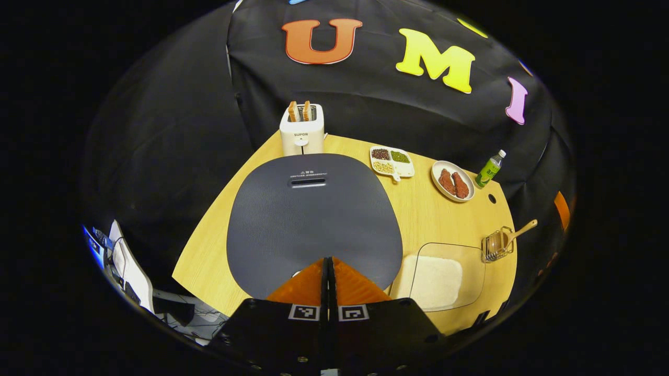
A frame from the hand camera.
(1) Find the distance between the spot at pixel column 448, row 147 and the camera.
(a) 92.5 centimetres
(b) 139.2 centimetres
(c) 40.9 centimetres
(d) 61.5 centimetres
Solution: d
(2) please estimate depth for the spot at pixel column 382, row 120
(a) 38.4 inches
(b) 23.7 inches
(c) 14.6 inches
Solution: b
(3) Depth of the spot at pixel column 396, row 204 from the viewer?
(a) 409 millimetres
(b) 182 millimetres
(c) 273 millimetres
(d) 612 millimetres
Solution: a
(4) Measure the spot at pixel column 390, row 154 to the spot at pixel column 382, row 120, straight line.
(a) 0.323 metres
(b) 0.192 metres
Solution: b
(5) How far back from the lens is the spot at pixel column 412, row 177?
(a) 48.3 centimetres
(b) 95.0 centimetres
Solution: a
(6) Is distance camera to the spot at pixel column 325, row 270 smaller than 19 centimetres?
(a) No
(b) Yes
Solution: b
